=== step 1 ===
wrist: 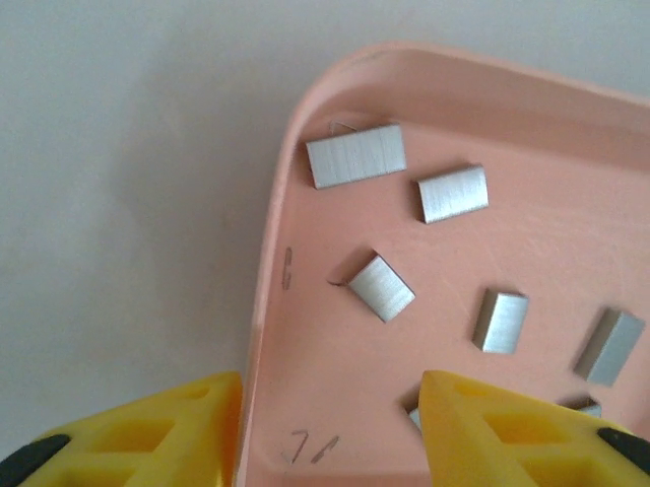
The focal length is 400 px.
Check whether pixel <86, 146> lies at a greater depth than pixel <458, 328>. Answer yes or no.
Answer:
No
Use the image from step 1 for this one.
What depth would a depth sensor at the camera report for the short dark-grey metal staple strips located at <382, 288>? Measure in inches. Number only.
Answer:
4.7
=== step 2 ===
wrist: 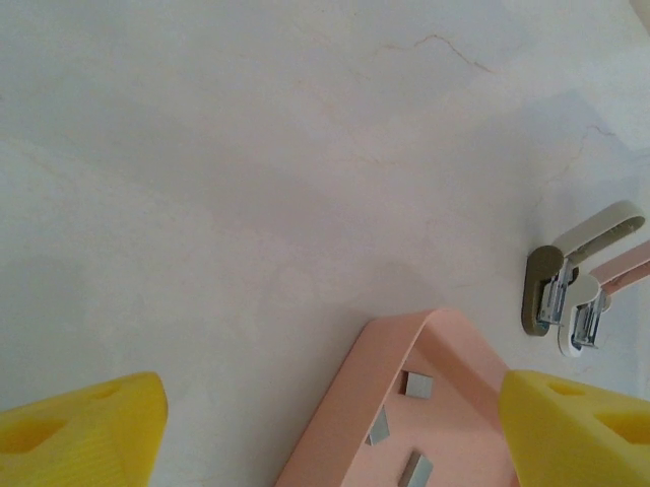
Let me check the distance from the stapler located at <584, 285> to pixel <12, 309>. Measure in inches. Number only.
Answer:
14.6
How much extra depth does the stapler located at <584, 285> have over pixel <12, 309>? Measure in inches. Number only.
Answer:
7.9
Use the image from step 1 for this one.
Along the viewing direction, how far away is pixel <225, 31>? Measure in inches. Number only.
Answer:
3.9
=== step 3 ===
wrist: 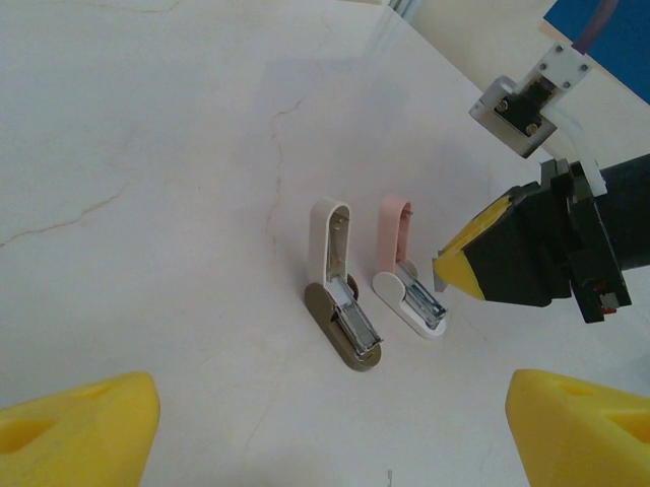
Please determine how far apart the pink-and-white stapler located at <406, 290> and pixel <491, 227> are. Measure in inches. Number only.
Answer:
3.5
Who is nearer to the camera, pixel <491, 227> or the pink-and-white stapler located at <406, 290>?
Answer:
pixel <491, 227>
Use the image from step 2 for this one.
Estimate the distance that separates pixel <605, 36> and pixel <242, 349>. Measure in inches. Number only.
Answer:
21.0
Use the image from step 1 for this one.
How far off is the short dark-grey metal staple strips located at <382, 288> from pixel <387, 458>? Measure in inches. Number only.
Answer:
2.5
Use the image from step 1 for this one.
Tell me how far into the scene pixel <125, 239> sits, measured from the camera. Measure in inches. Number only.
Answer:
4.1
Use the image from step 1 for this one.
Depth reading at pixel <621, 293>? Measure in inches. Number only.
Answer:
5.7
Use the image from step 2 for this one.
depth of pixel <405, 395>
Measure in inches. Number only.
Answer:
8.3
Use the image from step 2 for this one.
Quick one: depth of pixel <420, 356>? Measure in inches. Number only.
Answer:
8.8
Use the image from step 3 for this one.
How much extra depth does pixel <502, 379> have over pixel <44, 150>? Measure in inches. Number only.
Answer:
2.1
